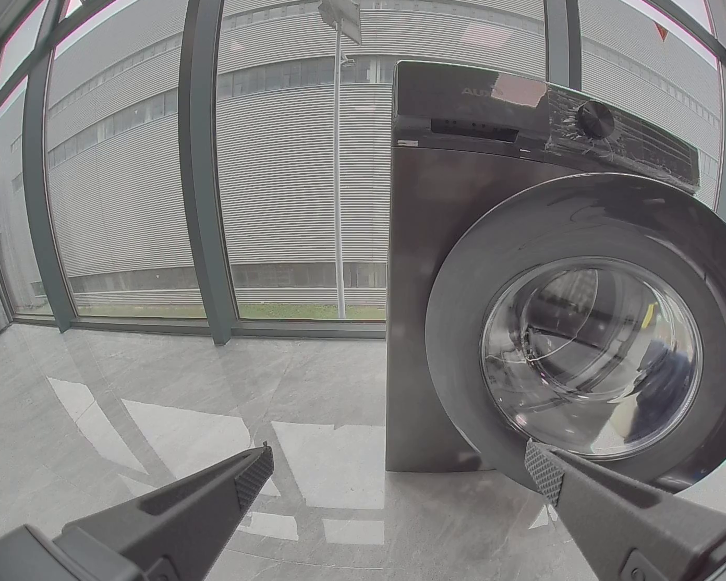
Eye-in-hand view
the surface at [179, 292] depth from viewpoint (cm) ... 132.4
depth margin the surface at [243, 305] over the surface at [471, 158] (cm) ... 99.9
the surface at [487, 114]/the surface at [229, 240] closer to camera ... surface at [487, 114]
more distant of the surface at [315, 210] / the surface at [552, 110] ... surface at [315, 210]
